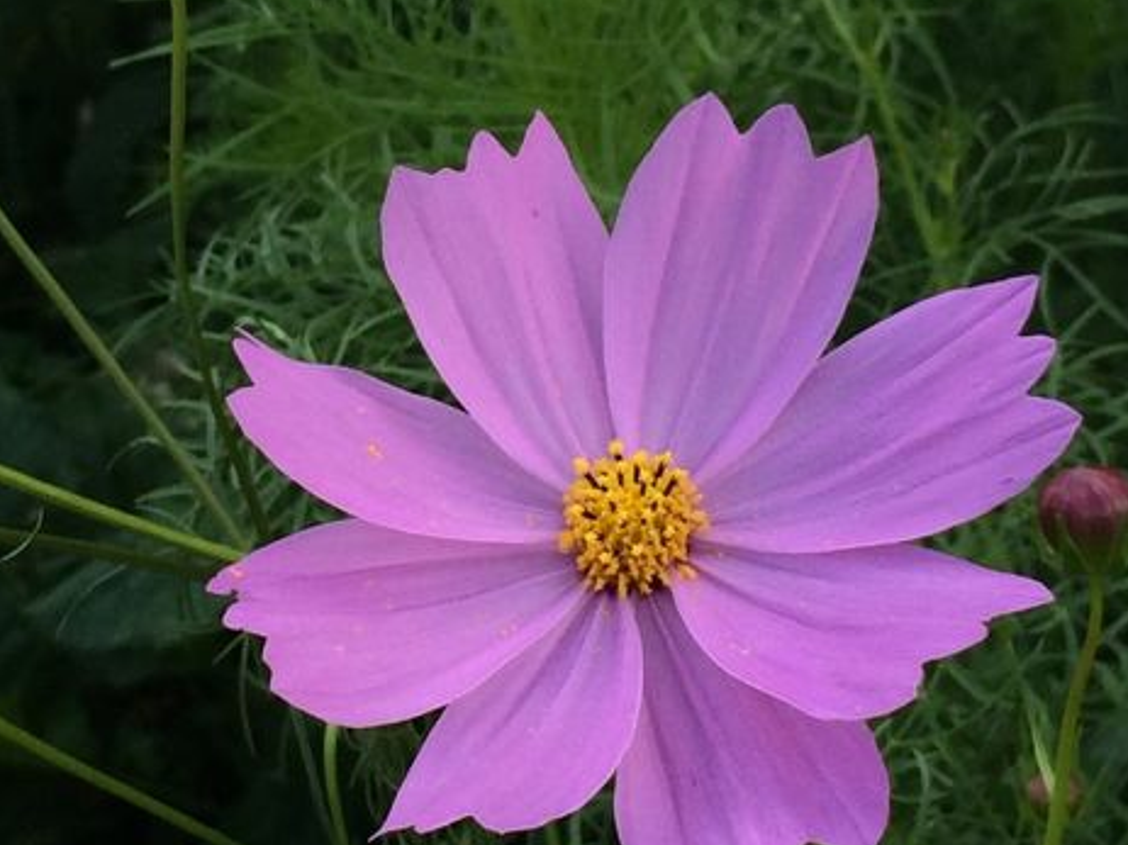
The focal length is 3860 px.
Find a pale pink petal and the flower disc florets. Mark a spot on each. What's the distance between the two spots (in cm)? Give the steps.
Pale pink petal: at (727, 278), depth ≈ 37.5 cm
Flower disc florets: at (629, 519), depth ≈ 37.1 cm
Difference in the image plane ≈ 2.5 cm
Depth difference = 37.5 − 37.1 = 0.4 cm
Straight-line distance = √(difference in the image plane² + depth difference²) = √(2.5² + 0.4²) = 2.5 cm
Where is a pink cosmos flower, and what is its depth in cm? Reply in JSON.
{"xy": [649, 500], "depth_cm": 37.4}
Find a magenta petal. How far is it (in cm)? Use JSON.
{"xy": [841, 619], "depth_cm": 35.0}
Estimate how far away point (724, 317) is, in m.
0.377
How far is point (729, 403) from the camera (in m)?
0.379
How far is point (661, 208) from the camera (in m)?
0.374
